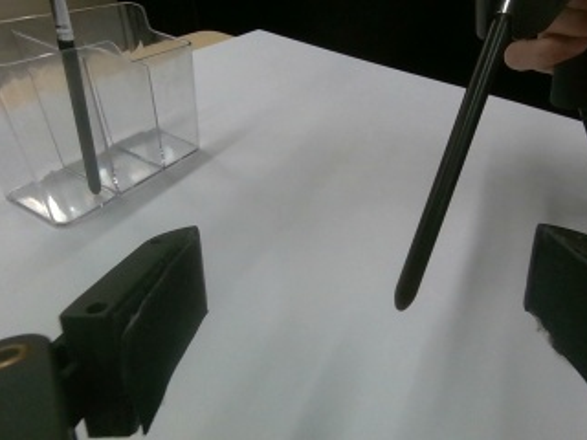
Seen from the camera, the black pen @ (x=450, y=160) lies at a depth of 12.2 cm.
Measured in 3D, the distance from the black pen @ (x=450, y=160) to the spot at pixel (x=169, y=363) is 9.7 cm.
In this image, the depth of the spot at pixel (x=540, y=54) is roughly 19.1 cm.
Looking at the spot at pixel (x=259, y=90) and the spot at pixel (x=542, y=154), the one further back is the spot at pixel (x=259, y=90).
